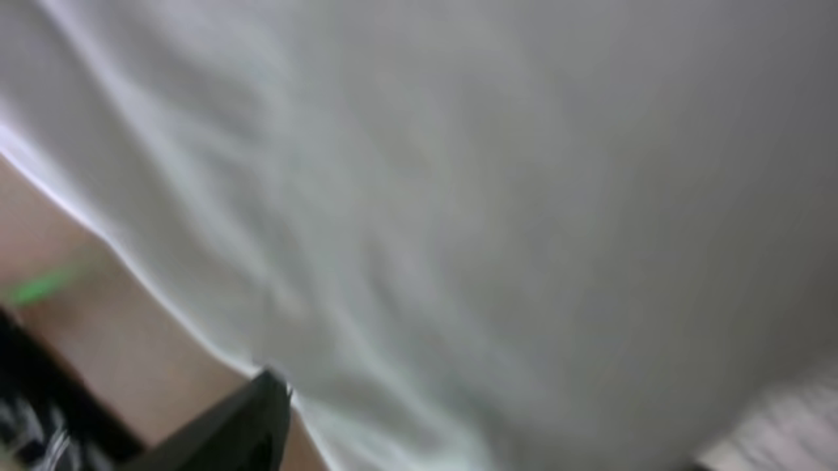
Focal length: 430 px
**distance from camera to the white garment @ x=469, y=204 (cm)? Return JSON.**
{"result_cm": 8.8}

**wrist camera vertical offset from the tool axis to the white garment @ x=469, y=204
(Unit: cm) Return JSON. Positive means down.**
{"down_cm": -4.0}

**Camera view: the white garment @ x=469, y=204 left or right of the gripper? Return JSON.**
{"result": "right"}

